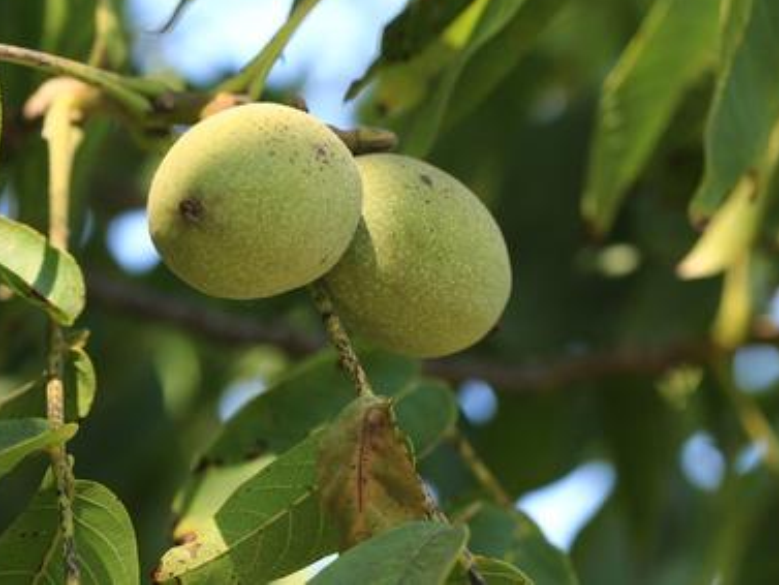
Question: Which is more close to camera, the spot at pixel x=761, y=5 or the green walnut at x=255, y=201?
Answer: the green walnut at x=255, y=201

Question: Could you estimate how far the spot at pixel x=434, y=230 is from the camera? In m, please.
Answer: approx. 0.598 m

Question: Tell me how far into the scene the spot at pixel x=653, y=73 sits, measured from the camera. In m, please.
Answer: approx. 0.736 m

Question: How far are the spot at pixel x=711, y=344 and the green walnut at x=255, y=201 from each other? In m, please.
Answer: approx. 0.345 m

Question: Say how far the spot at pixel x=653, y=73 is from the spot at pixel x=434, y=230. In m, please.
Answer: approx. 0.155 m

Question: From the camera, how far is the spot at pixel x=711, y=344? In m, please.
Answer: approx. 0.890 m

